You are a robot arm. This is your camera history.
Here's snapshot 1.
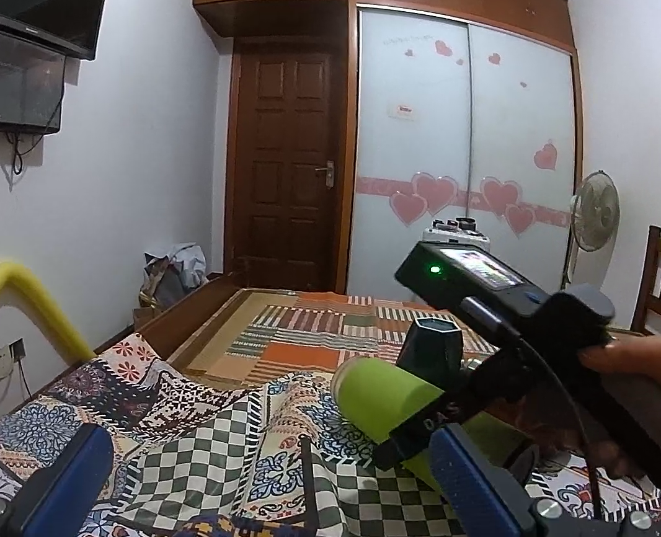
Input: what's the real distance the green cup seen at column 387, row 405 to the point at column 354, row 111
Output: approx 2.07 metres
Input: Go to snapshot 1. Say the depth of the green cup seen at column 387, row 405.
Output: Roughly 0.26 metres from the viewpoint.
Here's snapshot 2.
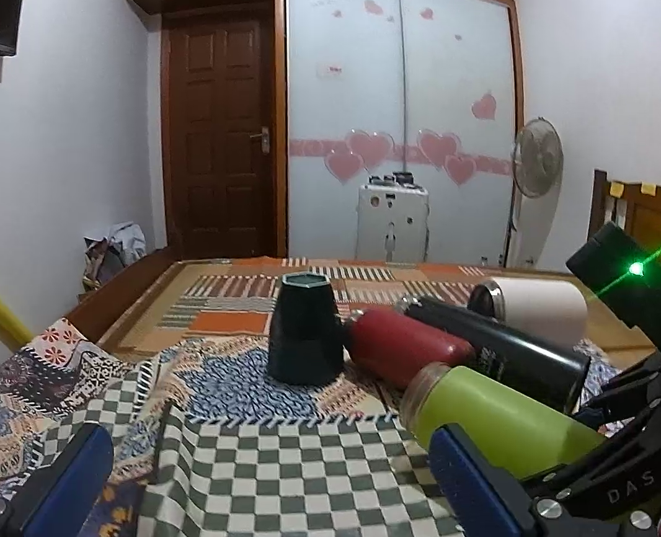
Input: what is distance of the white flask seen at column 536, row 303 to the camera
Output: It's 0.35 metres away.
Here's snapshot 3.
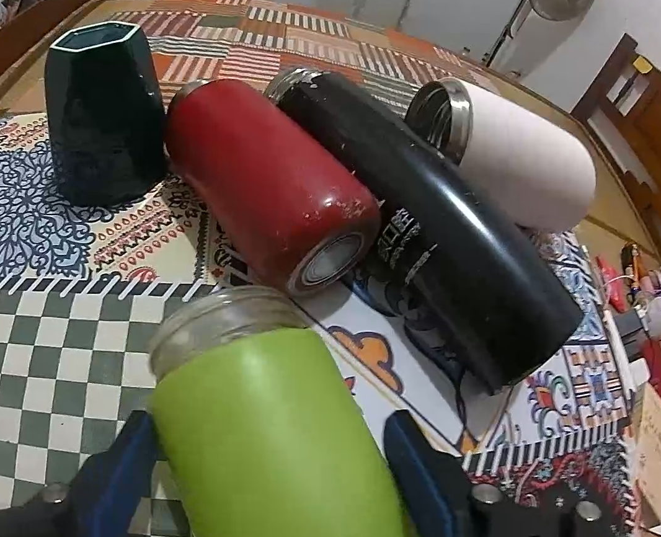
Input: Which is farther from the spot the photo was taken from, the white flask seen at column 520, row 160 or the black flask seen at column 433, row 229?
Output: The white flask, by depth.
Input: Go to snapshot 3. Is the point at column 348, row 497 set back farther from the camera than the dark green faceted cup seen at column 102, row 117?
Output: no
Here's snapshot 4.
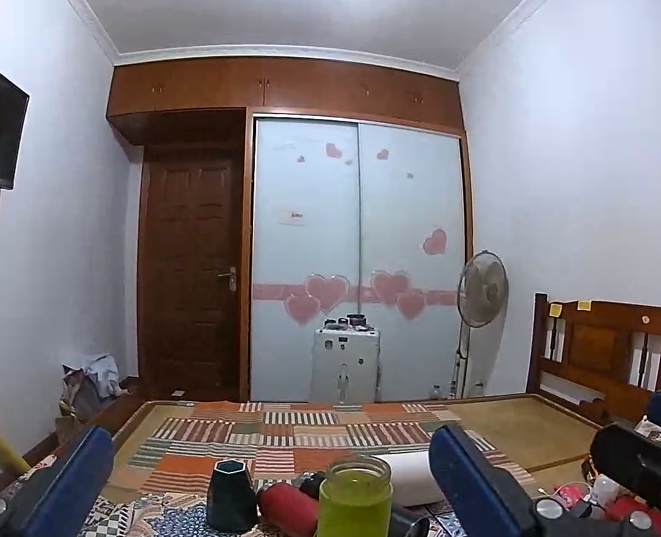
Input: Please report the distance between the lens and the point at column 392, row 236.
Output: I'd say 2.47 metres.
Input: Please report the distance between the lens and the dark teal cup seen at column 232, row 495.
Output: It's about 0.41 metres away.
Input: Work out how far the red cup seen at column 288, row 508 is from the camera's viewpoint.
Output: The red cup seen at column 288, row 508 sits about 0.40 metres away.
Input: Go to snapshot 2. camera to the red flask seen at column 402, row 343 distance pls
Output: I'd say 0.30 metres.
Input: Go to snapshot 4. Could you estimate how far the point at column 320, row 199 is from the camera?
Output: Roughly 2.41 metres.
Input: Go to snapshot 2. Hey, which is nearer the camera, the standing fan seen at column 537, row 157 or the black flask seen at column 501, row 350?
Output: The black flask is closer.
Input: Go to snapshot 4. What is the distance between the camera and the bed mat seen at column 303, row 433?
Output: The bed mat seen at column 303, row 433 sits about 1.21 metres away.
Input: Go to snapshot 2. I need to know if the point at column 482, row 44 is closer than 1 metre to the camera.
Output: no
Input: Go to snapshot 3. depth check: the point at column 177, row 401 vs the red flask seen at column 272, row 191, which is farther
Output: The red flask seen at column 272, row 191.
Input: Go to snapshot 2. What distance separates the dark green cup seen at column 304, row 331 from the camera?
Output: Somewhere near 0.32 metres.
